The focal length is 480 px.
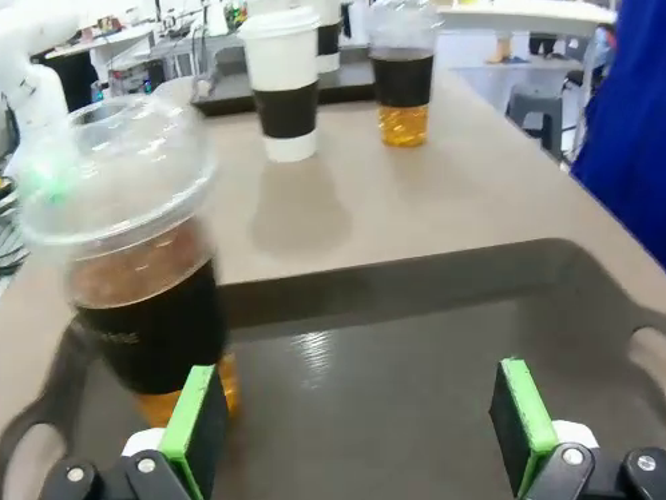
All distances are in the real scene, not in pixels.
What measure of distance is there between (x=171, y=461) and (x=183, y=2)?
9.896 feet

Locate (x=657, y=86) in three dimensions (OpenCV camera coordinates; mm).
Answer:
(342, -174, 411)

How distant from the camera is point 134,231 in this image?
164 mm

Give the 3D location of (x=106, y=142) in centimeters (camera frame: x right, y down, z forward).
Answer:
(-8.6, -4.0, 16.7)

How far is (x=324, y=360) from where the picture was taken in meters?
0.302

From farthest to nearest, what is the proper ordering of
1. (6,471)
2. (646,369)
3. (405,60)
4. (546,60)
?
(546,60) > (405,60) > (646,369) > (6,471)

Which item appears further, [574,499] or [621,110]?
[621,110]

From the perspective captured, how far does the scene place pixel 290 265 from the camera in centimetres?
39.6

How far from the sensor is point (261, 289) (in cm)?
33.2

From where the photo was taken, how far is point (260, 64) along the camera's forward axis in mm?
494

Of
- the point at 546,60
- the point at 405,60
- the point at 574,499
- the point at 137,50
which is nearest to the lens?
the point at 574,499

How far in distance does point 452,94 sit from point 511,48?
15.235ft

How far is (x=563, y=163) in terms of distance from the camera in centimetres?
242.6

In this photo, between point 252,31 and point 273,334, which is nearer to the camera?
point 273,334

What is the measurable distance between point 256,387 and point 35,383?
17.2 centimetres

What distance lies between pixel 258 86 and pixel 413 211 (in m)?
0.224

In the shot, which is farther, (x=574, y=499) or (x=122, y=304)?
(x=122, y=304)

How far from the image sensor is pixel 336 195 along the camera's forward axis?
489 mm

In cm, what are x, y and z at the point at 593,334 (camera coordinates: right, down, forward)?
(17.7, 6.0, 29.6)

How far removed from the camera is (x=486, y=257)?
1.124 ft

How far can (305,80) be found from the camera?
51.5 centimetres

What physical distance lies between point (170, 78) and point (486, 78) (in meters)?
2.760

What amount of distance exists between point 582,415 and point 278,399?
18.0cm
